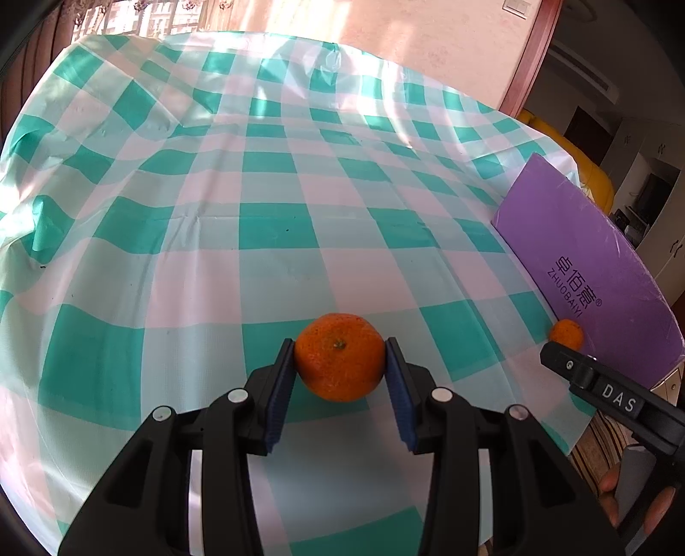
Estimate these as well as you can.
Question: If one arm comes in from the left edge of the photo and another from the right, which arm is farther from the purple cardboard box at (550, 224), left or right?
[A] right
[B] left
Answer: B

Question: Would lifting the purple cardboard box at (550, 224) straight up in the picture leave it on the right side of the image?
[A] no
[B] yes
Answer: B

